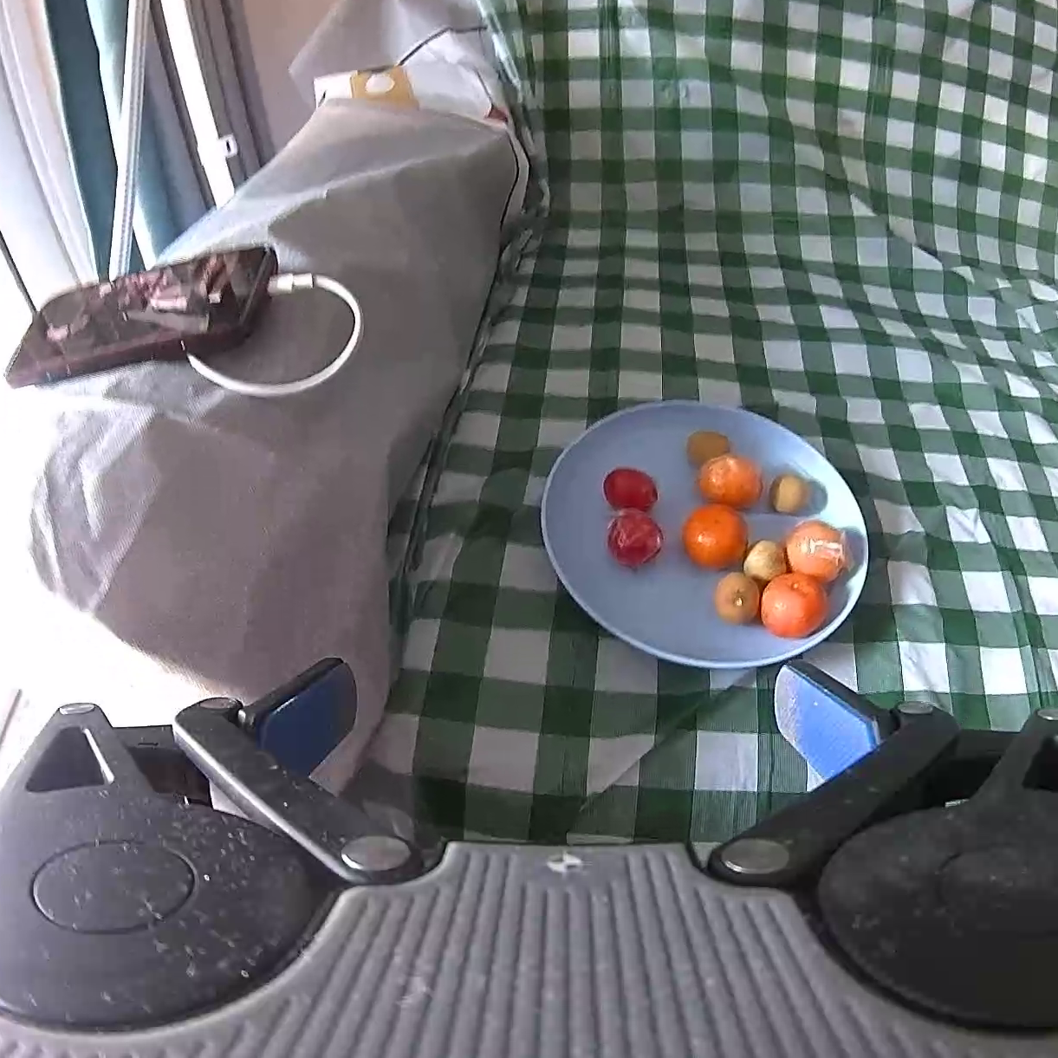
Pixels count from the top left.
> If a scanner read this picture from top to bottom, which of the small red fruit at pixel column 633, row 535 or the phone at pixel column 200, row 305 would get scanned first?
The phone.
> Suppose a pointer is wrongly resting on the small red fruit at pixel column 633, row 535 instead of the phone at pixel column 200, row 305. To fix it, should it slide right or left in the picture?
Left.
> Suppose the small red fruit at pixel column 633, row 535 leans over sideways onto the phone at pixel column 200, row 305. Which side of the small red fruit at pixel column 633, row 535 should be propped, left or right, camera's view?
Left.
